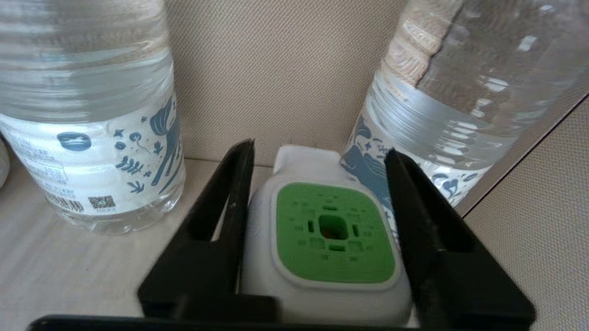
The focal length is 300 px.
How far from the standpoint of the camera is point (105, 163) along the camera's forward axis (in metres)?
0.125

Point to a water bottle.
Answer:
(92, 114)

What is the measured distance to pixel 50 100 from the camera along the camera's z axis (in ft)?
0.338

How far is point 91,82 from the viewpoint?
10.5 cm

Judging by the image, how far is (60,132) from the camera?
0.109 metres

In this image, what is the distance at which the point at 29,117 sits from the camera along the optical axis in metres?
0.104

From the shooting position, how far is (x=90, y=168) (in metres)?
0.123

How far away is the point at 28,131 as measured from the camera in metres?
0.107
